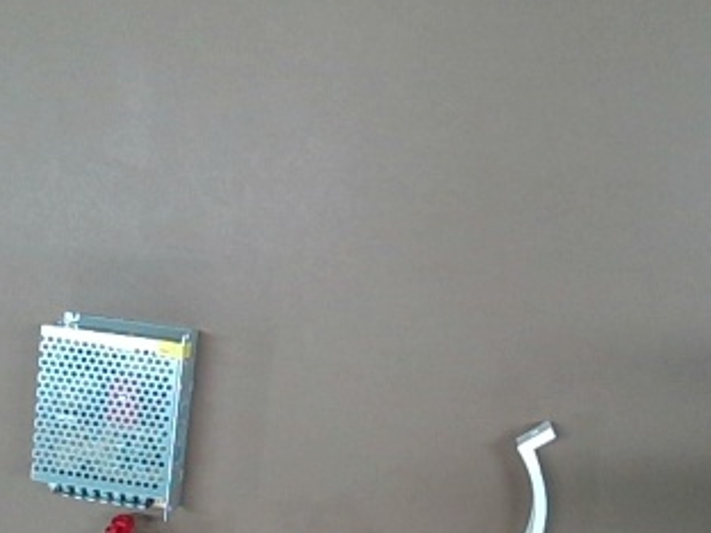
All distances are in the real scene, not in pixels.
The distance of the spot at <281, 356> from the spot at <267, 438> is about 59mm.
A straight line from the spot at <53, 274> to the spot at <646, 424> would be 426mm long.
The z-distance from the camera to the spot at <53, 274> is 627mm.
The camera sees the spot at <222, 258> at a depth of 617mm.
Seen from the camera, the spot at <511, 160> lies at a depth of 601mm.
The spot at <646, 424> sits 595mm from the camera.
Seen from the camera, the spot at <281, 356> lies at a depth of 615mm.
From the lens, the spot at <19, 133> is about 628mm away.
